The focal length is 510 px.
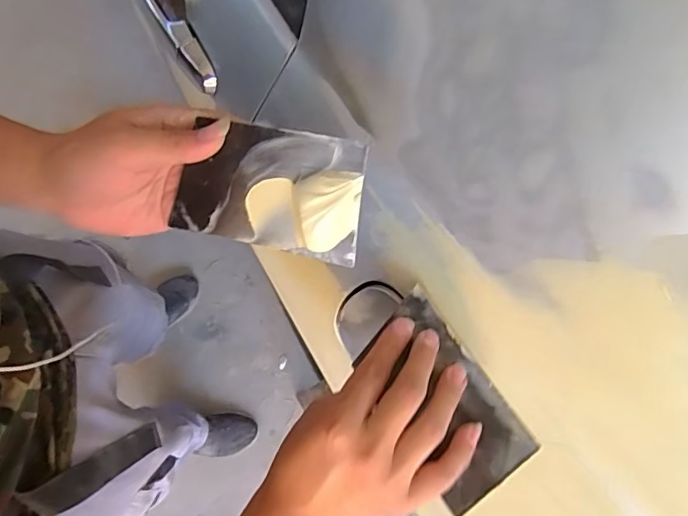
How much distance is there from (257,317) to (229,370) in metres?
0.148

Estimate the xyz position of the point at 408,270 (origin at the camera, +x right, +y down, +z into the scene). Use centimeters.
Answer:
(4.8, 1.0, 38.3)

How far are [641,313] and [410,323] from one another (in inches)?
5.47

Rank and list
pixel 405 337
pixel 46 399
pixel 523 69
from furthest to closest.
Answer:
pixel 46 399
pixel 405 337
pixel 523 69

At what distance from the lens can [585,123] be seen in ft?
0.841

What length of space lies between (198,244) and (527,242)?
45.97 inches

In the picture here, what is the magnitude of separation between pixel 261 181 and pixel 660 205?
0.214 metres

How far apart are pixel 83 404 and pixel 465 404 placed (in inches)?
15.17

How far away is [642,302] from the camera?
0.270 metres

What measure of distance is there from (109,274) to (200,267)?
2.229ft

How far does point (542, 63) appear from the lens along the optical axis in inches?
10.27

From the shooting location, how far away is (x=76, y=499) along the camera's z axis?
441 millimetres

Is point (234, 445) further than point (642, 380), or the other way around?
point (234, 445)

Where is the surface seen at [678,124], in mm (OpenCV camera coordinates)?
(153, -61, 234)

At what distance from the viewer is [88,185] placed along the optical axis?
0.296m

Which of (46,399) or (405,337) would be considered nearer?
(405,337)

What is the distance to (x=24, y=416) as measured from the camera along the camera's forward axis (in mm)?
396

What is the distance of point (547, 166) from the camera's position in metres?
0.282

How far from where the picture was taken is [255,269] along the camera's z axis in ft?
4.494

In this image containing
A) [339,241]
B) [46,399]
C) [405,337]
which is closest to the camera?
[339,241]

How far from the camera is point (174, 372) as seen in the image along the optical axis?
4.224 ft

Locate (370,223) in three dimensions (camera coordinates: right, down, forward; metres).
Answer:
(0.021, -0.027, 0.397)

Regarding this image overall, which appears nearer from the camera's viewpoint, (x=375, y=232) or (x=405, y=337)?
(x=405, y=337)
